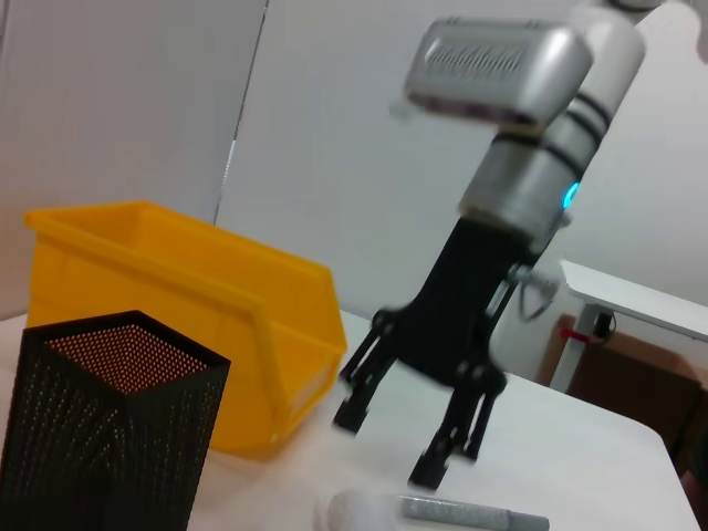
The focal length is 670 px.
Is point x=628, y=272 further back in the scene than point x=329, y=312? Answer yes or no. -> yes
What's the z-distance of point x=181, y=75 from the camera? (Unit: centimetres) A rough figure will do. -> 69 centimeters
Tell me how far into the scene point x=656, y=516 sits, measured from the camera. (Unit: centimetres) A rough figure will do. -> 56 centimeters
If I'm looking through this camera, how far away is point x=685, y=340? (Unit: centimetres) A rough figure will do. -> 259 centimeters
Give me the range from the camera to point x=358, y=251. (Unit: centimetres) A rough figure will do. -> 85 centimeters
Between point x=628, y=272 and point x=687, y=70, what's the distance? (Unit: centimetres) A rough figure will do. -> 71 centimeters
